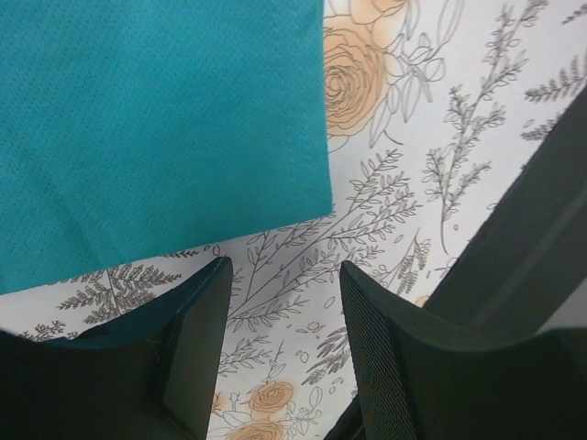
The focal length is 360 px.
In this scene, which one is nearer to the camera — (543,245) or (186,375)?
(186,375)

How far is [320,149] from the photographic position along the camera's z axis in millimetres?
138

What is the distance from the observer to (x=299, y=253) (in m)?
0.163

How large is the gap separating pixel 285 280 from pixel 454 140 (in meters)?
0.098

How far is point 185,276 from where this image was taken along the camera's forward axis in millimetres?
151

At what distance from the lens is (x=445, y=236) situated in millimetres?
186

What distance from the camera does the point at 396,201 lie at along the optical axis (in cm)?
16.5

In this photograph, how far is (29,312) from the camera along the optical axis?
0.138 metres

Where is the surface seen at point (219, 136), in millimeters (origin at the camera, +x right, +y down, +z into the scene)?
(-23, -30, 125)

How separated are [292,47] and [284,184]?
0.048 m

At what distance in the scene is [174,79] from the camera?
0.111 m

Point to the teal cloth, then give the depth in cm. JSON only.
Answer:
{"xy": [157, 128], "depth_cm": 11.7}

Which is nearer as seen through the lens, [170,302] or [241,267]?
[170,302]

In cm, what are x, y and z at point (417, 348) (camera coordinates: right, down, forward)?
(2.3, 2.2, 6.2)

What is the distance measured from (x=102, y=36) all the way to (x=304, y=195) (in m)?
0.085

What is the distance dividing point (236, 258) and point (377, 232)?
6.7 cm

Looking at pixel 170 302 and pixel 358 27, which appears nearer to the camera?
pixel 170 302

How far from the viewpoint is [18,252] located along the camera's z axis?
0.400 ft
